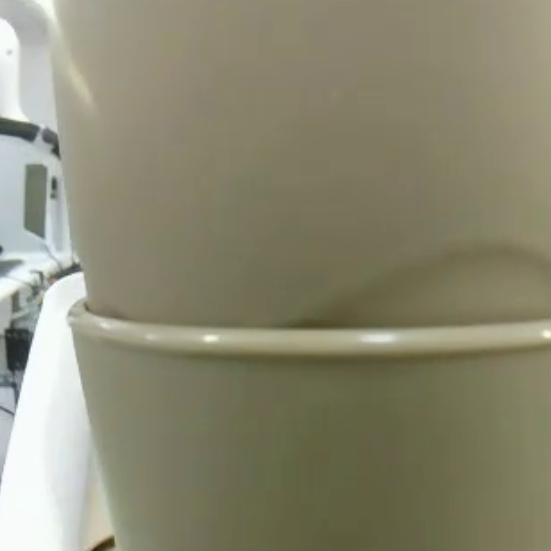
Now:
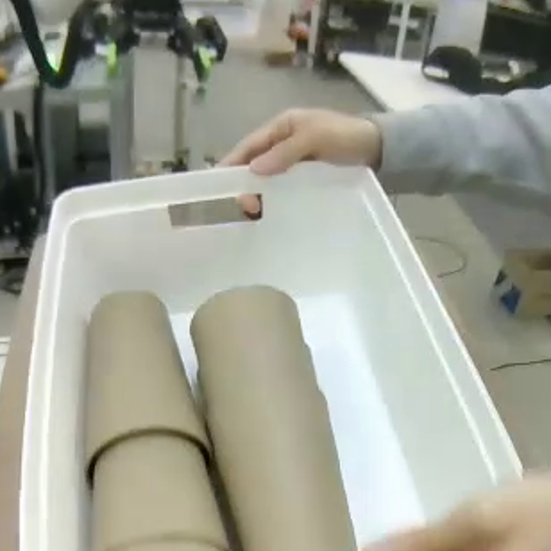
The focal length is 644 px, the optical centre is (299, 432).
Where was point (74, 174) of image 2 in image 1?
hidden
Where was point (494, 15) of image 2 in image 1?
hidden
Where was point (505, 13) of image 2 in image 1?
hidden
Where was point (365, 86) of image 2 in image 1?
hidden
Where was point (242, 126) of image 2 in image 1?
hidden
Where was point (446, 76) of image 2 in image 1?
hidden
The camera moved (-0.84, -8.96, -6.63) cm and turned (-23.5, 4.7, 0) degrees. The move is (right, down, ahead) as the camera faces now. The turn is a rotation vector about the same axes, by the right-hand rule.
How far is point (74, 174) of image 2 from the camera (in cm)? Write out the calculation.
Match in image 1: hidden, so can't triangulate
Estimated depth ≈ 255.4 cm
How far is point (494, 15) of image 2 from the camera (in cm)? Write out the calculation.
Match in image 1: hidden, so can't triangulate
Estimated depth ≈ 422.1 cm
